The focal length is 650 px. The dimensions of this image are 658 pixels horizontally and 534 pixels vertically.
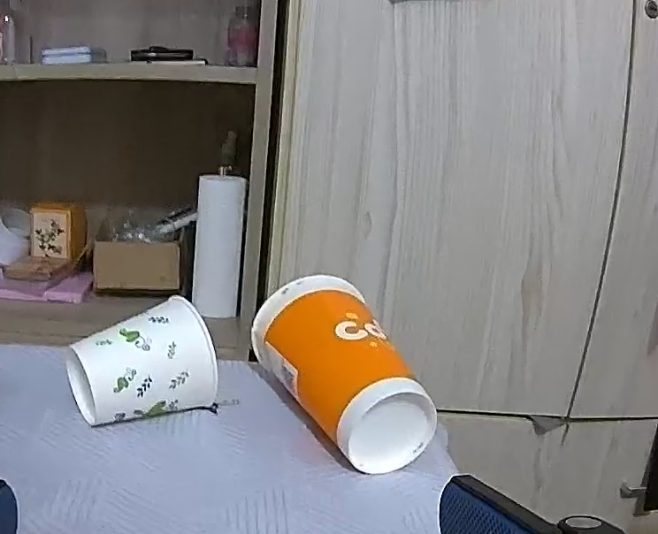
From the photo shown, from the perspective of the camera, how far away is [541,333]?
0.746 m

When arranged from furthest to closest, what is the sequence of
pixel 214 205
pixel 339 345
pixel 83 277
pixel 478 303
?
pixel 83 277, pixel 214 205, pixel 478 303, pixel 339 345

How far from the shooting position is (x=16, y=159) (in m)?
0.944

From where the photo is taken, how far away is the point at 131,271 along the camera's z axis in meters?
0.842

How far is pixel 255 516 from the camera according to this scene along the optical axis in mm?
316

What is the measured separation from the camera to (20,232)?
923mm

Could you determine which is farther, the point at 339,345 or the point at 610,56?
the point at 610,56

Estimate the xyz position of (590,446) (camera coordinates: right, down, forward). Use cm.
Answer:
(35.2, 22.6, 80.2)

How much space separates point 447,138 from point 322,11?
182 millimetres

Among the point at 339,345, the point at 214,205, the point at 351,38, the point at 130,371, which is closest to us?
the point at 130,371

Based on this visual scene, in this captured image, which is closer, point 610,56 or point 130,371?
point 130,371

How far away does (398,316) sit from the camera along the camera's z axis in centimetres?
72.0

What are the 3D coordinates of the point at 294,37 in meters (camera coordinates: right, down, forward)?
(-0.030, -0.233, 0.641)

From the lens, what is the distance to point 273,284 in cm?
71.2

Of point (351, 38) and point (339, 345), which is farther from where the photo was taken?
point (351, 38)

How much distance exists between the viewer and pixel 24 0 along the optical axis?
882 mm

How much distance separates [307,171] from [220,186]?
15.7 centimetres

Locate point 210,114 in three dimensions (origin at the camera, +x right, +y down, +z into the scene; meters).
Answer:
(-0.174, -0.232, 0.967)

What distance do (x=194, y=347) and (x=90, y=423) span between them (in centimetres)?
8.0

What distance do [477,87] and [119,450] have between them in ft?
1.667

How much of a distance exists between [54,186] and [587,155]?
765mm

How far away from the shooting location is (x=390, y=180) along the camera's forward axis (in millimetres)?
682

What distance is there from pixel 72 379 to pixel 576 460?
0.666 metres
